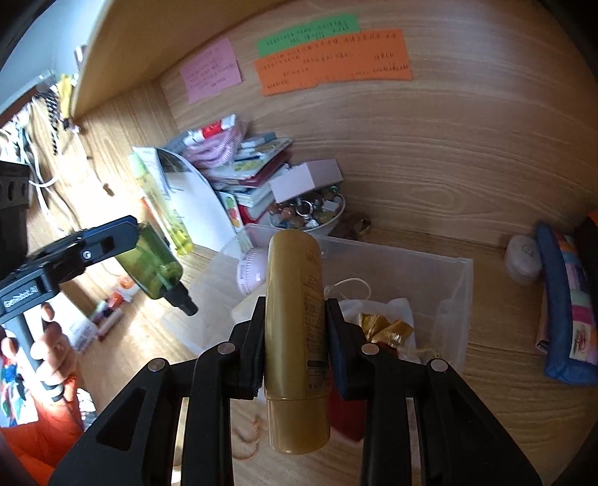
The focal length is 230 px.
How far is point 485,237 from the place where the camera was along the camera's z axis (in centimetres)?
24.1

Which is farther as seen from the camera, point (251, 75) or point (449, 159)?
point (251, 75)

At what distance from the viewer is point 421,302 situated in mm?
215

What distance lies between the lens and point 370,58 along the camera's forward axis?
7.18 inches

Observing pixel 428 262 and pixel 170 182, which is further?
pixel 170 182

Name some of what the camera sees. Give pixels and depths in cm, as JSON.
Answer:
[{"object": "matte golden tube", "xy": [295, 329], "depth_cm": 8.5}]

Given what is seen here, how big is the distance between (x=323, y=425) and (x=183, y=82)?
516 mm

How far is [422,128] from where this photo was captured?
212 mm

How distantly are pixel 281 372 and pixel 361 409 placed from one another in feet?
0.228

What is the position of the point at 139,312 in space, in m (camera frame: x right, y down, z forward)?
(-0.271, 0.112, 0.321)

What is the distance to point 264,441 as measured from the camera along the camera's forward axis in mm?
154

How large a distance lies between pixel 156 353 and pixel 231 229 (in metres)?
0.213

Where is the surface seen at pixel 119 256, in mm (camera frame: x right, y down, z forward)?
(-124, 6, 127)

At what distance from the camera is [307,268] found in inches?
4.10

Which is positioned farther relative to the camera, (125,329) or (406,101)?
(125,329)

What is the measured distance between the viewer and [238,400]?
191 millimetres

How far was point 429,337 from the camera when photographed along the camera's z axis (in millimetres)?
190

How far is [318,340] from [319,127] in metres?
0.281
